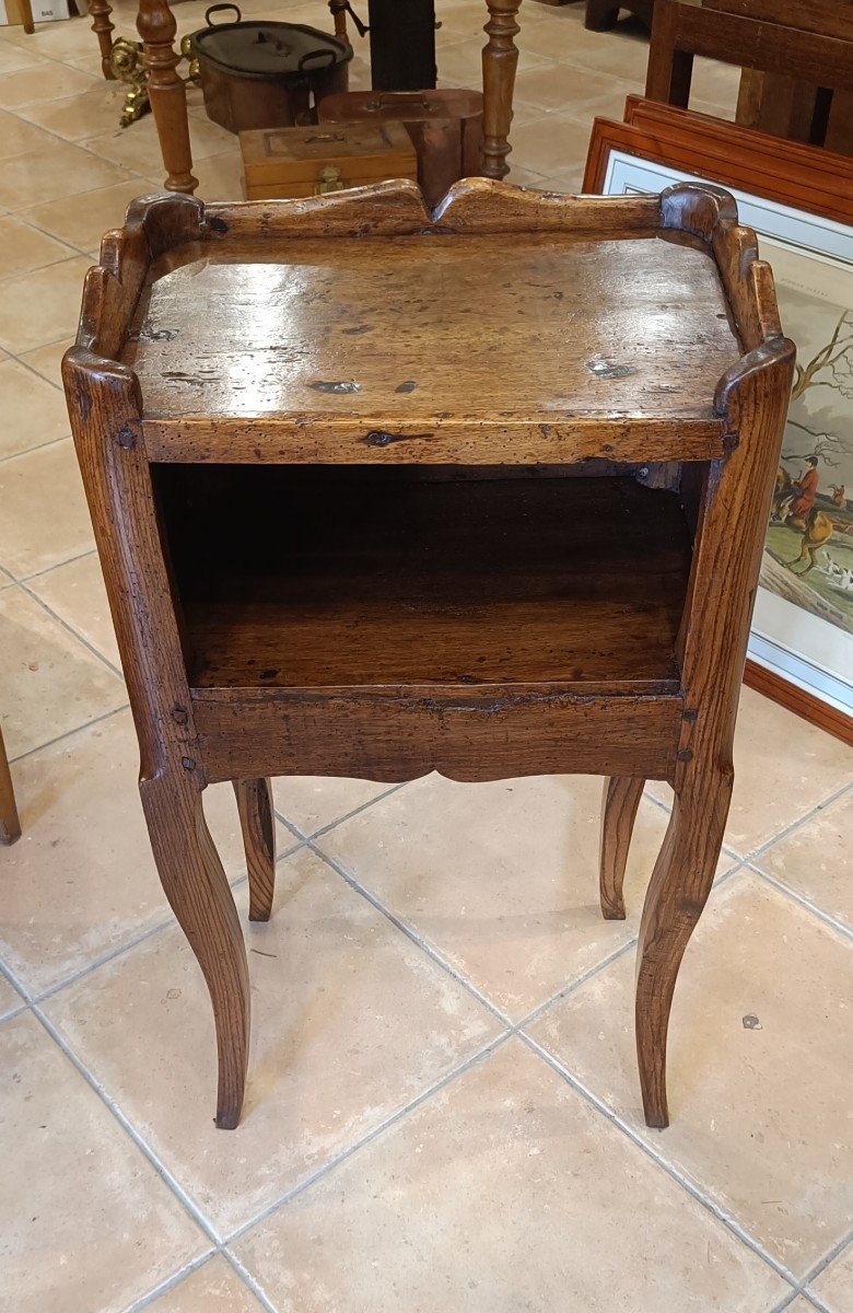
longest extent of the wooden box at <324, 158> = 28 centimetres
